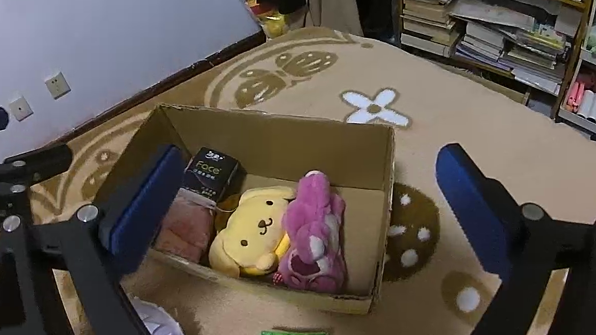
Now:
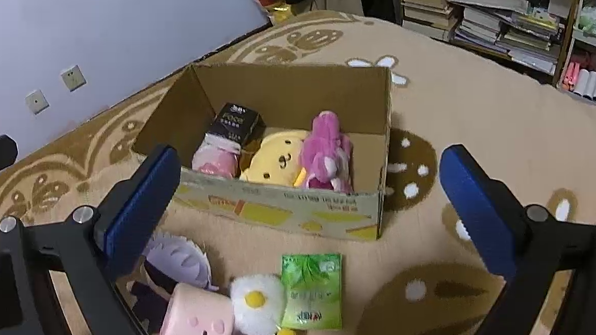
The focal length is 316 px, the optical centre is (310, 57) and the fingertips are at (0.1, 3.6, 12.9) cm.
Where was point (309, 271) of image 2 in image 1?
out of view
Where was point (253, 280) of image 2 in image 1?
out of view
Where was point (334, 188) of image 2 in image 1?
[320, 270]
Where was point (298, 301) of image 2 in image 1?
out of view
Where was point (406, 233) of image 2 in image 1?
[400, 307]
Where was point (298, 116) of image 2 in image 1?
[283, 165]
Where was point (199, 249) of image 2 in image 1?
[171, 317]
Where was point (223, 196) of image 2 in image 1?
[193, 267]
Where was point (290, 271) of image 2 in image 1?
out of view
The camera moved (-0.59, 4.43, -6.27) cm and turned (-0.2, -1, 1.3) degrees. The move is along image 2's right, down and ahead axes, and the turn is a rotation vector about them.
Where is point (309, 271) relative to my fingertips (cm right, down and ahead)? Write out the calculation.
In image 1: out of view, so can't triangulate
Depth: about 22.9 cm
Right of the camera: about -0.1 cm
Down from the camera: about 18.7 cm
From the fingertips = (right, down, depth) - fingertips = (-0.1, 18.7, 22.9) - (0.1, 3.6, 12.9) = (-0.2, 15.1, 10.0) cm
Between the fingers? no
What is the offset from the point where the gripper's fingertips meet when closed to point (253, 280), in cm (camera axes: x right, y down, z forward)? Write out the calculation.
In image 1: out of view, so can't triangulate
Depth: about 21.5 cm
Right of the camera: about -4.8 cm
Down from the camera: about 18.9 cm
From the fingertips = (right, down, depth) - fingertips = (-4.8, 18.9, 21.5) - (0.1, 3.6, 12.9) = (-4.9, 15.3, 8.6) cm
Between the fingers? no
